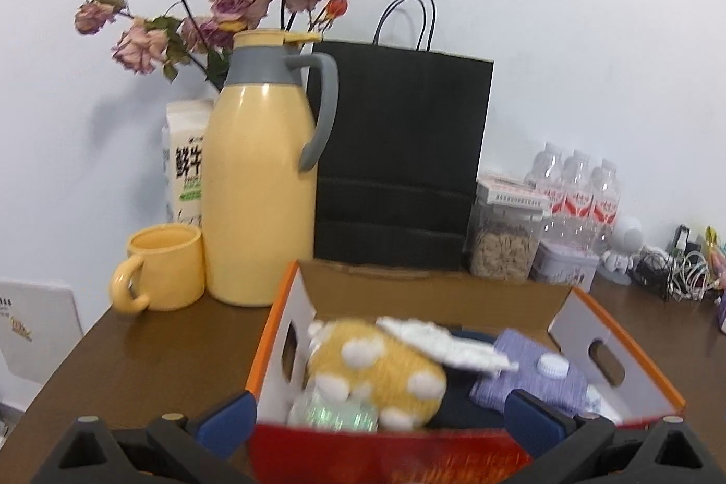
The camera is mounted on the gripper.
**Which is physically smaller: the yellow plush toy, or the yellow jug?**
The yellow plush toy.

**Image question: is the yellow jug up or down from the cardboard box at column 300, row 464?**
Up.

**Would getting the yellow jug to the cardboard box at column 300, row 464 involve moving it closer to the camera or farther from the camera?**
Closer.

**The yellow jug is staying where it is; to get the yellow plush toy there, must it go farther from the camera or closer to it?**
Farther.

